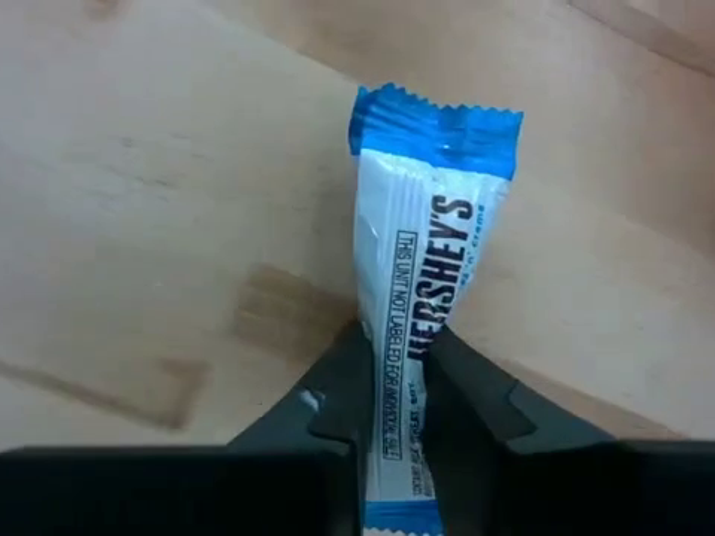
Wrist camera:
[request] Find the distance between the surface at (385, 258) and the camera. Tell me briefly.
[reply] The depth is 8.8 centimetres.
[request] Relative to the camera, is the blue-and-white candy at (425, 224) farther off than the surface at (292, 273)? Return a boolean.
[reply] false
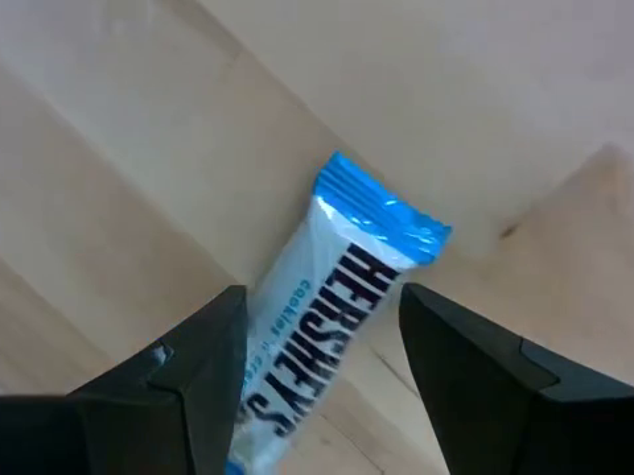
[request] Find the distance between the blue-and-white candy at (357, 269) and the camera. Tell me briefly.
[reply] The depth is 10.0 centimetres.
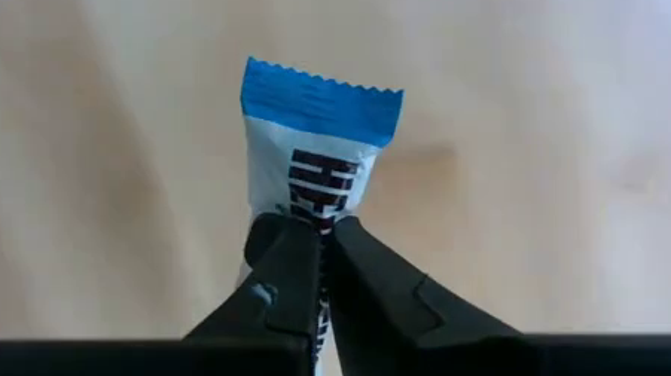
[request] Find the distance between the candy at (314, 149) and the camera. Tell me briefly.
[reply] The depth is 9.2 centimetres.
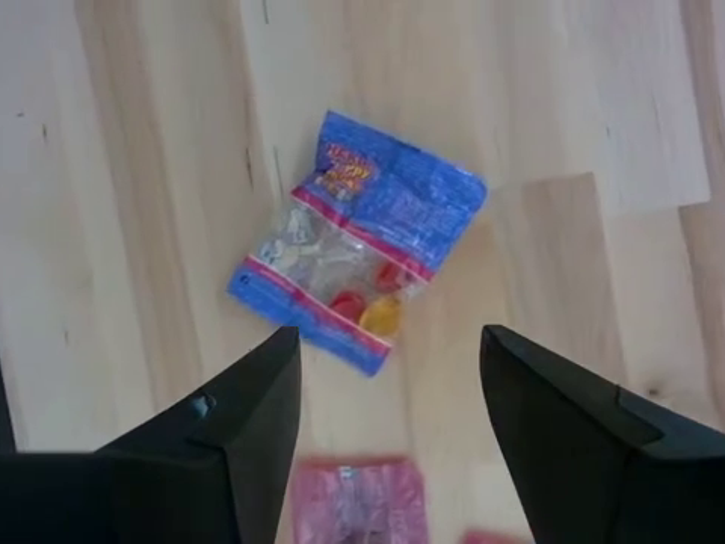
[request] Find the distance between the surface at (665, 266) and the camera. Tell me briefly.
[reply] The depth is 20.0 centimetres.
